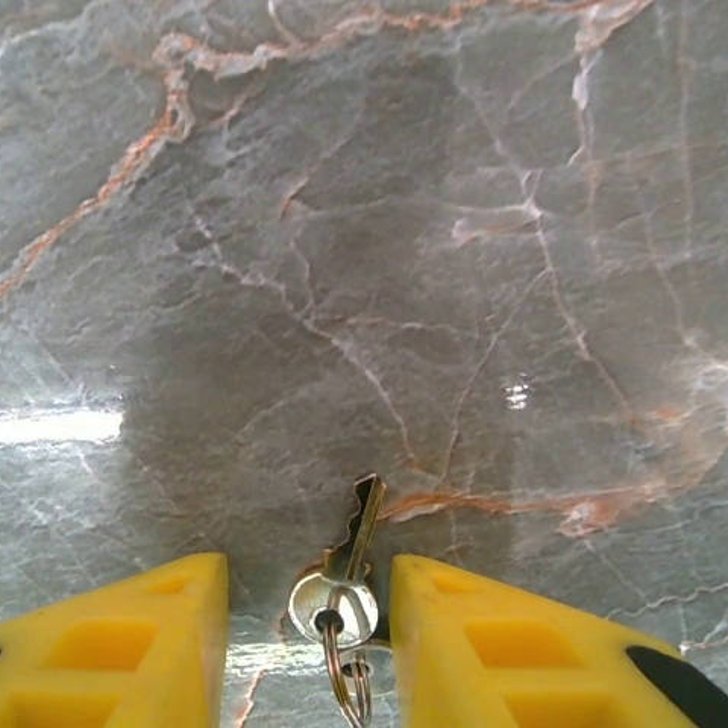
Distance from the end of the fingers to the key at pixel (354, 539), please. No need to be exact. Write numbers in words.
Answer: One centimetre.
